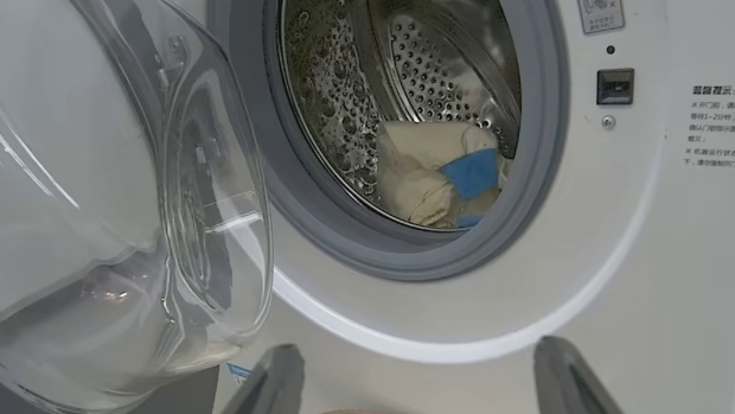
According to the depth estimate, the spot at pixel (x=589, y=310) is 15.9 inches from the camera.
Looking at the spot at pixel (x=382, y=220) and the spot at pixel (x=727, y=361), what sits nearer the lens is the spot at pixel (x=727, y=361).
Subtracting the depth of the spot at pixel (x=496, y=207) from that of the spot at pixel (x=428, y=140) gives 6.2 inches.
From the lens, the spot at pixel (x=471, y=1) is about 28.0 inches away.
